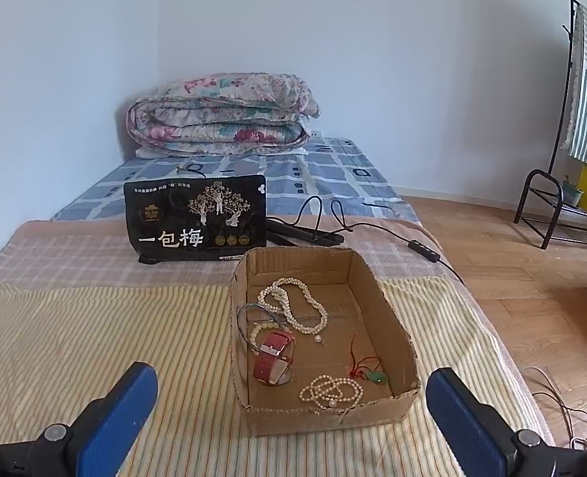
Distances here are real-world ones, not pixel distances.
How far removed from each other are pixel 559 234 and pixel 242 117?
2015mm

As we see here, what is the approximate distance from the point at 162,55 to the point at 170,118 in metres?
0.622

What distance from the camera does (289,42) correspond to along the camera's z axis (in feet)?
4.763

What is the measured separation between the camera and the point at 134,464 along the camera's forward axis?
22.6 centimetres

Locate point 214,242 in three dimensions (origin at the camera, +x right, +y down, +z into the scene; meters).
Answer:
(-0.129, 0.006, 0.526)

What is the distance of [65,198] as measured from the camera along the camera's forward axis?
81.5cm

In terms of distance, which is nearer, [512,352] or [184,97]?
[512,352]

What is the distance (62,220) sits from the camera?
0.651 m

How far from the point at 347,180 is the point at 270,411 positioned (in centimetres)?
89.8

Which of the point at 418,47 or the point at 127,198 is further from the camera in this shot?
the point at 418,47

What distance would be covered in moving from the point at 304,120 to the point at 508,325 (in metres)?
1.046

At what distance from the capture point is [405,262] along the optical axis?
568mm

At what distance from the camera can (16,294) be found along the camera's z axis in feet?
1.350

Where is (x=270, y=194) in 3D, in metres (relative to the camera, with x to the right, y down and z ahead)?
(-0.061, -0.121, 0.879)

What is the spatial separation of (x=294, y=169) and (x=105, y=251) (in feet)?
2.313

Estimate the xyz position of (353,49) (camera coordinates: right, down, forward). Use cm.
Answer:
(31.0, -99.5, 147.4)

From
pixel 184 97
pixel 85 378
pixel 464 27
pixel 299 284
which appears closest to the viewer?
pixel 85 378

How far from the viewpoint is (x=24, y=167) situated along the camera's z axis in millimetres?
605

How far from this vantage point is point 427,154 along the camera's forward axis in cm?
176.1

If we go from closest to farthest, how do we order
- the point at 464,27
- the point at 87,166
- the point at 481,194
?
the point at 87,166 → the point at 464,27 → the point at 481,194

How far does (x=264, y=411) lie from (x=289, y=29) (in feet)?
5.561

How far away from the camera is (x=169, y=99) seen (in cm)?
108.0

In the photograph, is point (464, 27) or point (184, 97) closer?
point (184, 97)
